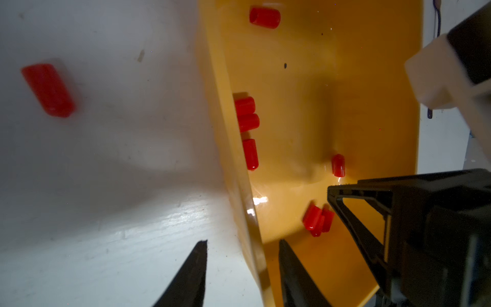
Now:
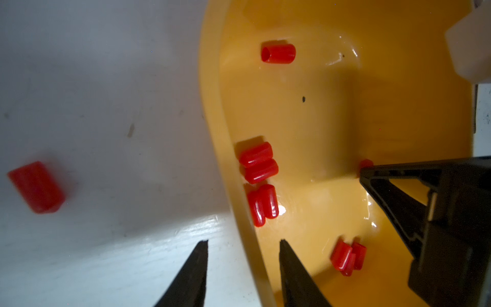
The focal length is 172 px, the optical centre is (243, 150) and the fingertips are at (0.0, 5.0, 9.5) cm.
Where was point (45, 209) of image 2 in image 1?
[56, 111]
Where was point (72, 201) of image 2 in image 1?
[81, 113]
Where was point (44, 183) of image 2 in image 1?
[56, 86]
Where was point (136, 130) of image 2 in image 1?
[145, 56]
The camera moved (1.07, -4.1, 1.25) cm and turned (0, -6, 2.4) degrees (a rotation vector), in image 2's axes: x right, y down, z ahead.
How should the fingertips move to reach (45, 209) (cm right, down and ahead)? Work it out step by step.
Same point in image 1: (56, 111)
Lens distortion: small
With the camera's turn undone = (56, 111) rotated by (0, 6, -2.4) degrees = (90, 122)
Parallax in y = 122 − 209 = -87 px
Pixels from centre = 122 − 150 = -28 px
Depth = (focal length × move down − pixels from centre × move ahead) ÷ parallax = (172 × (-4.1) − (-28) × 1.25) ÷ (-87) = (-705.2 − (-35)) ÷ (-87) = -670.2 ÷ (-87) = 7.7 cm
Right of the camera = (x − centre x) × depth ÷ focal length = (45 − 243) × 7.7 ÷ 172 = -8.9 cm
Down from the camera = (y − centre y) × depth ÷ focal length = (209 − 150) × 7.7 ÷ 172 = 2.6 cm
Offset = (right, down, depth) − fingertips = (-8.9, 2.6, 7.7) − (0.0, 5.0, 9.5) = (-8.9, -2.4, -1.8) cm
Between the fingers? no
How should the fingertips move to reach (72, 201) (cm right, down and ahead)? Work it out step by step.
Same point in image 1: (81, 113)
Lens distortion: small
With the camera's turn undone = (81, 113) rotated by (0, 6, -2.4) degrees = (111, 122)
Parallax in y = 122 − 201 = -79 px
Pixels from centre = 122 − 150 = -28 px
Depth = (focal length × move down − pixels from centre × move ahead) ÷ parallax = (172 × (-4.1) − (-28) × 1.25) ÷ (-79) = (-705.2 − (-35)) ÷ (-79) = -670.2 ÷ (-79) = 8.5 cm
Right of the camera ≈ -8.4 cm
Down from the camera ≈ 2.3 cm
Offset = (right, down, depth) − fingertips = (-8.4, 2.3, 8.5) − (0.0, 5.0, 9.5) = (-8.4, -2.7, -1.0) cm
Between the fingers? no
